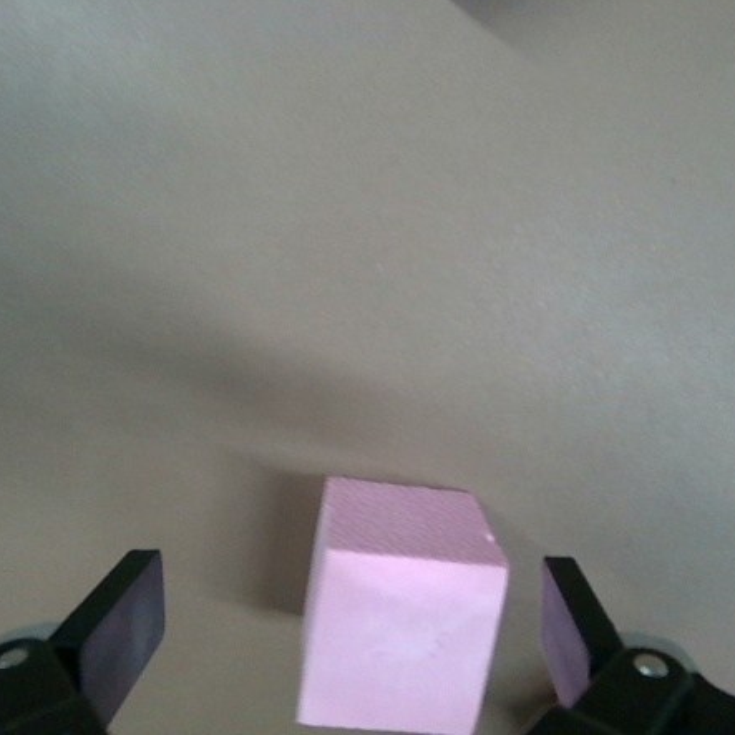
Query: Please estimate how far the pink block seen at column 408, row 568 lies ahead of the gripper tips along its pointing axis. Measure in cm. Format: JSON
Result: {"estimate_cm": 3.6}
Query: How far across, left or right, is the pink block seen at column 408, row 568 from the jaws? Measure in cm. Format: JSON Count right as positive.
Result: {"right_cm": 1.5}
